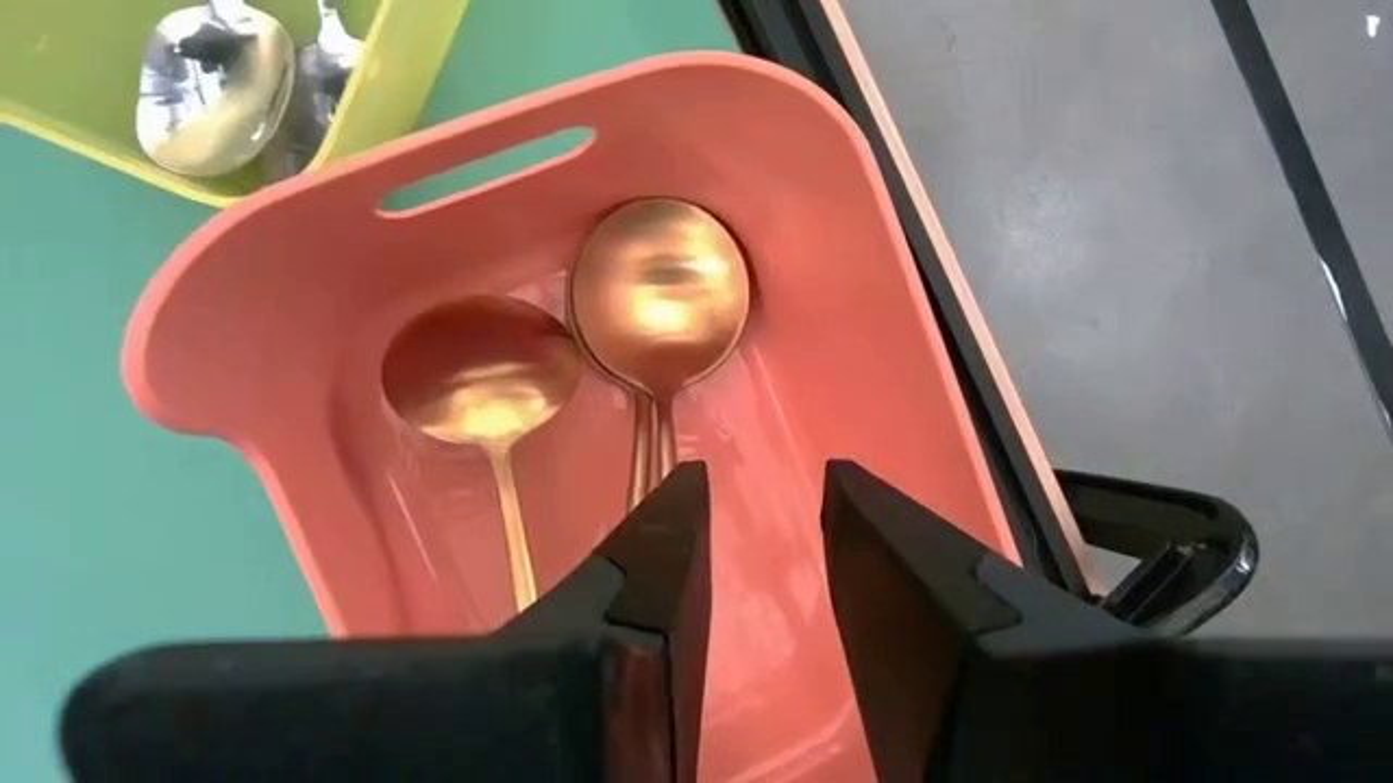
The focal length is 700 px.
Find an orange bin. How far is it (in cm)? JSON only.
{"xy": [284, 296], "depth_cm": 14.7}
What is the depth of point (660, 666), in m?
0.06
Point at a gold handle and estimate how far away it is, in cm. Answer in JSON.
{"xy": [514, 533], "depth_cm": 16.9}
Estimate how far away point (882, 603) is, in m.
0.08
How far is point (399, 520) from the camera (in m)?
0.19
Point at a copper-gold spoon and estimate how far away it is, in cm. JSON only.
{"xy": [660, 275], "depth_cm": 18.9}
